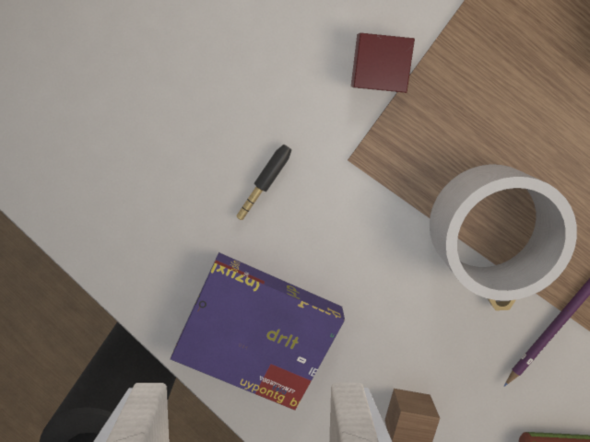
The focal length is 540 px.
Depth to the plug at (266, 178), please. (Unit: cm) Format: JSON -> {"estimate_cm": 40.6}
What distance separates pixel (52, 325) from the camera (cm)? Format: JSON -> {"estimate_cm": 139.3}
Which one's nearer, pixel (475, 10) or the pen at (549, 331)? Format: JSON -> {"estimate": "pixel (475, 10)"}
Compute the norm of the vector from the plug at (266, 178) to the box at (257, 331). (Unit: cm) Format: JSON -> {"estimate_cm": 12.1}
Find the distance between the box at (257, 331) and the camera. (Unit: cm) Format: JSON -> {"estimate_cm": 42.4}
